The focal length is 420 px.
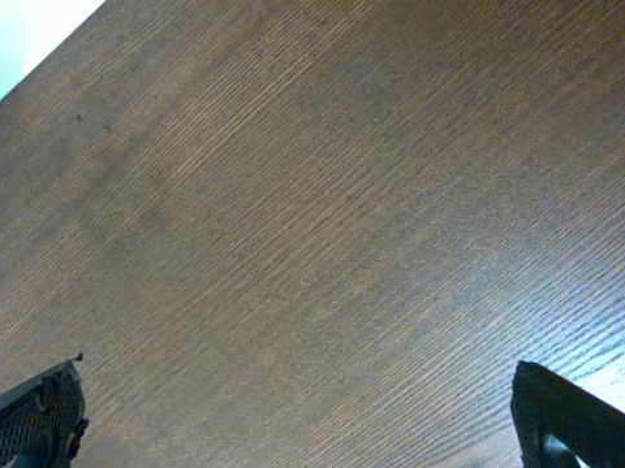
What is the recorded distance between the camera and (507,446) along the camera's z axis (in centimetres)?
27.3

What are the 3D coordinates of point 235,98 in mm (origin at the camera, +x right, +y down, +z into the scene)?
(-56, -97, 298)

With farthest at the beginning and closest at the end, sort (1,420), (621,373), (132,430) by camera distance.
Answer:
(132,430) > (621,373) > (1,420)

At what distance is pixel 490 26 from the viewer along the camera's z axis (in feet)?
0.941

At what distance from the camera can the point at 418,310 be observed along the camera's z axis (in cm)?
28.1

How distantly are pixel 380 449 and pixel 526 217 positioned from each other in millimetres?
177

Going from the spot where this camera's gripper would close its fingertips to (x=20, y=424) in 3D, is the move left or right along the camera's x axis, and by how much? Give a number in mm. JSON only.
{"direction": "left", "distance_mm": 45}

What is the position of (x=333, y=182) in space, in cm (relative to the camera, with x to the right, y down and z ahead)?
(1.4, -3.5, 29.0)

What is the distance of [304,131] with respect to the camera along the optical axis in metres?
0.293

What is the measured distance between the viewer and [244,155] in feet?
0.970

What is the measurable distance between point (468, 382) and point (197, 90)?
0.272 meters

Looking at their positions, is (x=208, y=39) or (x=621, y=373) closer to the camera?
(x=621, y=373)

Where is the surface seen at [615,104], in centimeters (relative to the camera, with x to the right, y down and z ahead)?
(19.2, -8.2, 27.8)

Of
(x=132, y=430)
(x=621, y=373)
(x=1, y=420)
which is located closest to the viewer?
(x=1, y=420)

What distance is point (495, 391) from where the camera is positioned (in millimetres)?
275

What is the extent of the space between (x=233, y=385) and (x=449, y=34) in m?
0.280

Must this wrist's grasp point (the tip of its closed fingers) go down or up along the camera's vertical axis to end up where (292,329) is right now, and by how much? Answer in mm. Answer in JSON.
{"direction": "down", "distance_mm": 30}

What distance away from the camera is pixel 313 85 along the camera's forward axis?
0.966ft

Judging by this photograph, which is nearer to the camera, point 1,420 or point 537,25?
point 1,420

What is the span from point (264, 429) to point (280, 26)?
0.281 meters

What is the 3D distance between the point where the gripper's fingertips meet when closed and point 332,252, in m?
0.195

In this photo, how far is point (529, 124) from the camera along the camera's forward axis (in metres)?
0.281

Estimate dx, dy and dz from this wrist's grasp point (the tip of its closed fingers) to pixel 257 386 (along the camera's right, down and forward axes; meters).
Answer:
(-0.032, 0.070, 0.192)

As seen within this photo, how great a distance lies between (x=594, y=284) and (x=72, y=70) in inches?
15.51

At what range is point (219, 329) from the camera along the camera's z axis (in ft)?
0.953

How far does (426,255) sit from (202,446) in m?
0.201

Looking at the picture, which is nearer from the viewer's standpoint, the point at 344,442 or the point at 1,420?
the point at 1,420
